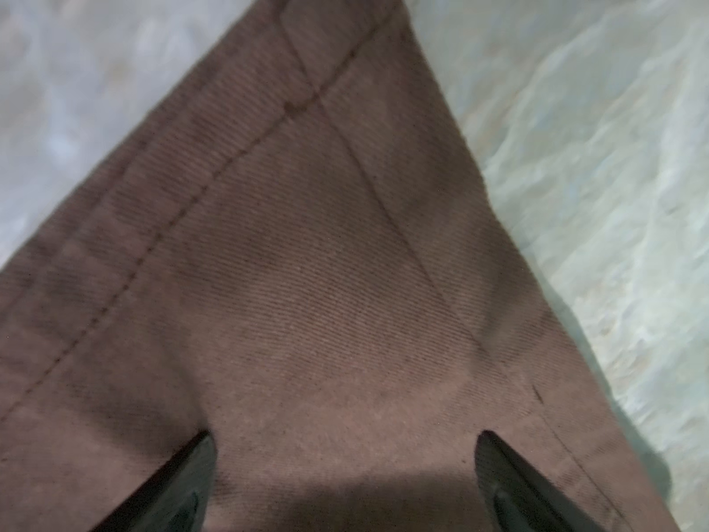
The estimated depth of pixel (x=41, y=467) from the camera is 8.2cm.
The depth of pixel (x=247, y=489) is 10.4cm.
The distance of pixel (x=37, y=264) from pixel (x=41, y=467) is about 6.0cm.
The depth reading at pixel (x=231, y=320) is 8.3cm.
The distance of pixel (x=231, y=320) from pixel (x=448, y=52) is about 8.6cm.
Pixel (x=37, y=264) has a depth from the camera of 6.6cm.
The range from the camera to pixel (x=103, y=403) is 8.1cm.
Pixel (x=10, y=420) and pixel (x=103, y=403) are 2.3cm apart.
